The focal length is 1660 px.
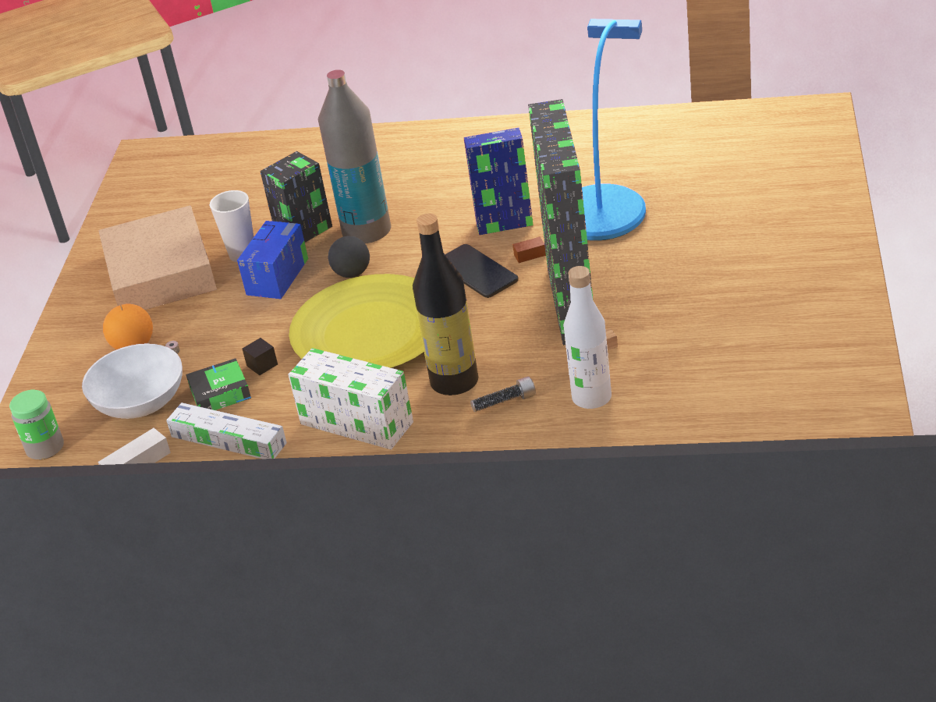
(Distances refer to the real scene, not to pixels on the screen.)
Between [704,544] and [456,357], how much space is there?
0.57 meters

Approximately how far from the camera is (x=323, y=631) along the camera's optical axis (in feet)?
7.37

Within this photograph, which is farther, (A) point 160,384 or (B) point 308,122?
(B) point 308,122

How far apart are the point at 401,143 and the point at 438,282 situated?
0.78 metres

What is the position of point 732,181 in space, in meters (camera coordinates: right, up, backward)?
(0.462, 0.296, -2.902)

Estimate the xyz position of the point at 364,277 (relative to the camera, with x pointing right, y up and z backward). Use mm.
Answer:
(-173, 123, -2782)

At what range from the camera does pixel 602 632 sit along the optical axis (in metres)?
2.20

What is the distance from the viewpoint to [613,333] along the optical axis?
8.457 ft

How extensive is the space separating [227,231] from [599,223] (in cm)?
63.6

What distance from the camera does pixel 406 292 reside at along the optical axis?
2.75m

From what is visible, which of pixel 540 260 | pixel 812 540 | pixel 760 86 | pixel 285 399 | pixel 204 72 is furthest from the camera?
pixel 204 72

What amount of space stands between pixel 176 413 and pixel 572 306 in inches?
24.98

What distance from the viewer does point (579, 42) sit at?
4.72 metres

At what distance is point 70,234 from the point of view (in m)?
4.27

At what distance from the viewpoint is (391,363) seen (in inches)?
102.36

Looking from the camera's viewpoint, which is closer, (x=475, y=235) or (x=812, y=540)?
(x=812, y=540)

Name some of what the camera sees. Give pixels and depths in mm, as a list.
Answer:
- box (218,385): 2592 mm
- jar (36,424): 2500 mm

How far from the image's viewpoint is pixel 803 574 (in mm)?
2099
